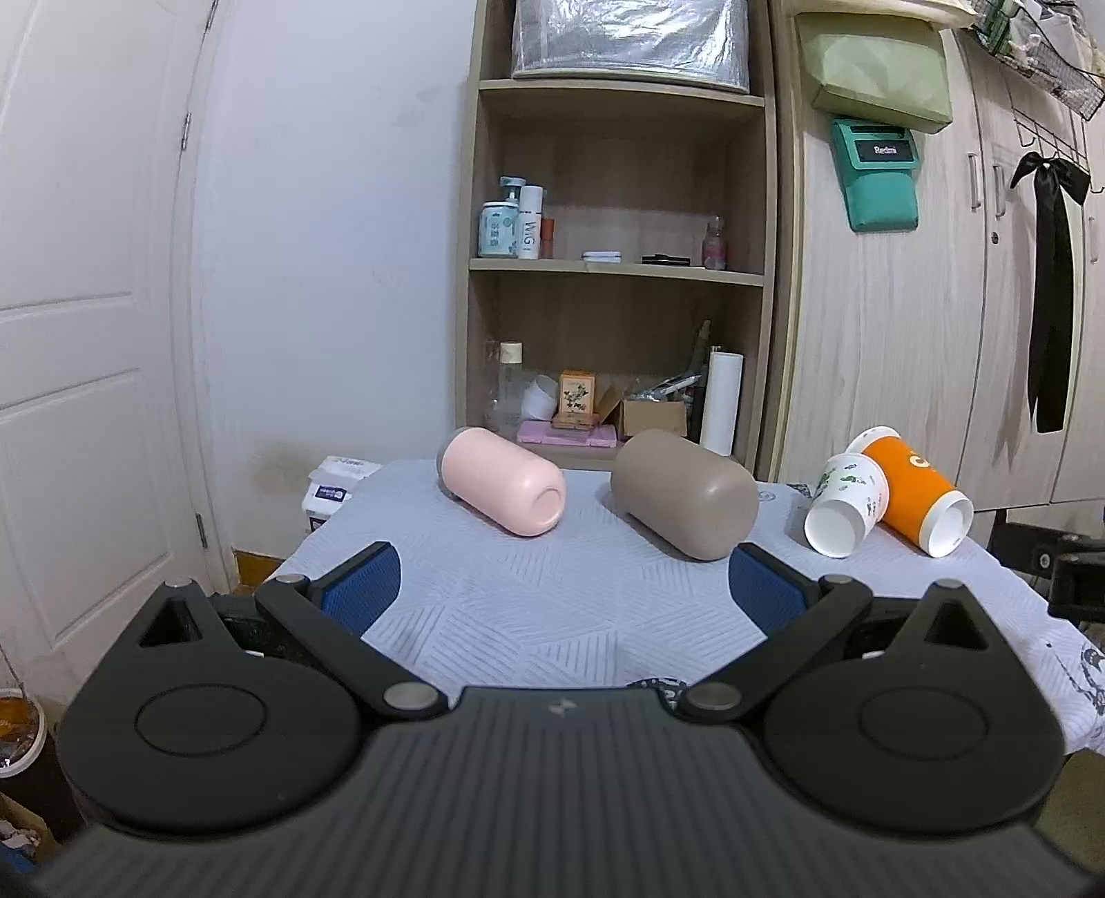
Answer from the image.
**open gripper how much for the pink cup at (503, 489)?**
6.0 centimeters

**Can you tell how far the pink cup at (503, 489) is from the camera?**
36.8 centimeters

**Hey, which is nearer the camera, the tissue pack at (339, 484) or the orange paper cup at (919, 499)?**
the orange paper cup

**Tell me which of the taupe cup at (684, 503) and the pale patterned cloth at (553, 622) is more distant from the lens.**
the taupe cup

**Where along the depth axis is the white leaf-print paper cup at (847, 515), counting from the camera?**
34.2 centimeters

